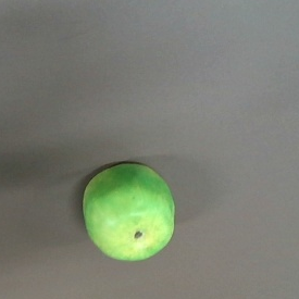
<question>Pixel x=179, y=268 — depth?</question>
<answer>449 mm</answer>
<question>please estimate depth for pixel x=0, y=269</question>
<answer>415 mm</answer>
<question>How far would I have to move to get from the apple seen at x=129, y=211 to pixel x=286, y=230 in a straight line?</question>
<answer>191 mm</answer>
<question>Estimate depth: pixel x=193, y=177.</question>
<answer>403 mm</answer>
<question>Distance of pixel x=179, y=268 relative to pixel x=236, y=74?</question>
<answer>208 mm</answer>
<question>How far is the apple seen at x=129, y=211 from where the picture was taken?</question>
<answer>336 mm</answer>
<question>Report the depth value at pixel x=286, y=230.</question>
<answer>447 mm</answer>
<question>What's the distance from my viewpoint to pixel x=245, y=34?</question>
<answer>353 mm</answer>
